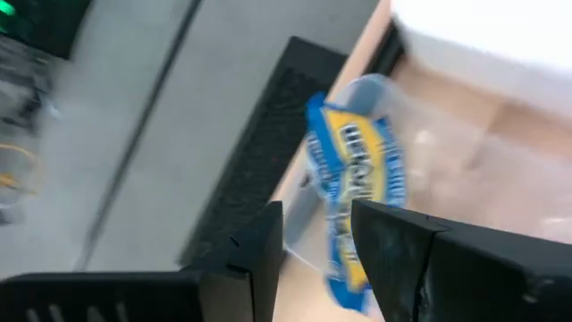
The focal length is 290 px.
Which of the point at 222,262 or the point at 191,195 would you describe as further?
the point at 191,195

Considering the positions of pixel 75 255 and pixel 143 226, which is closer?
pixel 143 226

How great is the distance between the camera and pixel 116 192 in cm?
159.4

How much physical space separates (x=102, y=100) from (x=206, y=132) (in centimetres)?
86.4

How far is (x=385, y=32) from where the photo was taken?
26.9cm

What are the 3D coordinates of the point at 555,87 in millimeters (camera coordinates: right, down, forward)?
(165, -48, 177)

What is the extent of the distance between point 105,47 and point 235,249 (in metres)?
2.213

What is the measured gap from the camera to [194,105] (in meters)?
1.442

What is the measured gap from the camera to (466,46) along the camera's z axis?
0.601 ft

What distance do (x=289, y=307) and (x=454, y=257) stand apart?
272mm

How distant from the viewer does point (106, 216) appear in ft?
5.271

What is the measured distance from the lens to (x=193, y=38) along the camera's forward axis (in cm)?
151.5

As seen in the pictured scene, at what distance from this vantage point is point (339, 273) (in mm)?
173

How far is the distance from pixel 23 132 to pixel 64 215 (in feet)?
2.735

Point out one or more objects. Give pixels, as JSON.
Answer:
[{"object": "clear bin", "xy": [420, 170]}]

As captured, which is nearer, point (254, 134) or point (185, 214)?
point (254, 134)

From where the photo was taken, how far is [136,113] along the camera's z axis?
5.296 ft

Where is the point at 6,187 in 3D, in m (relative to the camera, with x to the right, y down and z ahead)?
(-2.053, 0.168, 2.086)
